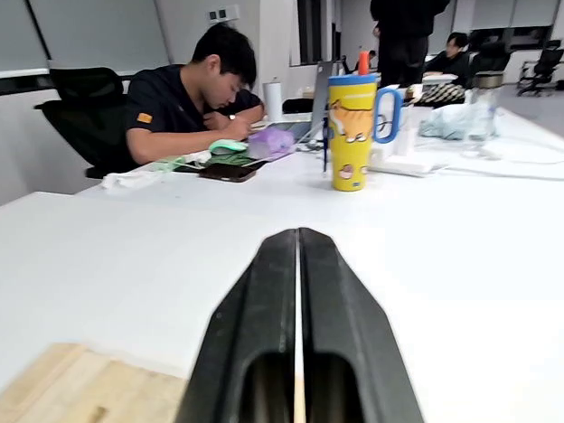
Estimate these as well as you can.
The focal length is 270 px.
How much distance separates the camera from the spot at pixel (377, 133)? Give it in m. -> 0.540 m
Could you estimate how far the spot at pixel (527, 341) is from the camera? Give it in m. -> 0.227 m
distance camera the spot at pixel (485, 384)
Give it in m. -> 0.199 m
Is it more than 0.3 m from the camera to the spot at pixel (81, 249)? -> yes
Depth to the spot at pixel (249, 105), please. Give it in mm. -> 1293 mm
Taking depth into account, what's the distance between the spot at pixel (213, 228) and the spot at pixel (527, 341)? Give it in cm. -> 40.9 cm
